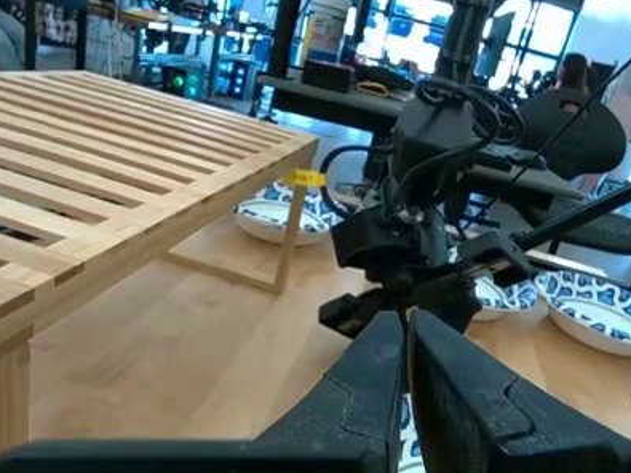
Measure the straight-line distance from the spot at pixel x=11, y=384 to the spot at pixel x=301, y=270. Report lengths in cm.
~46.3 cm
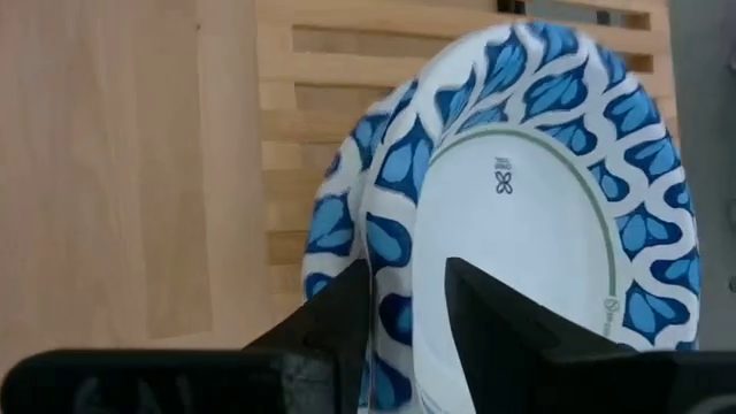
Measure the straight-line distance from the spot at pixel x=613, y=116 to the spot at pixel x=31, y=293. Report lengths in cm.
~38.3 cm
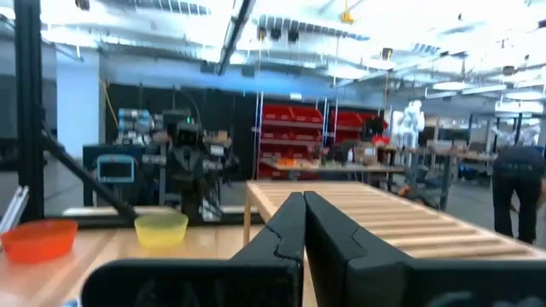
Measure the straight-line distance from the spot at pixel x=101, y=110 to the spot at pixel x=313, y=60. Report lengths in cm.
~353.5 cm
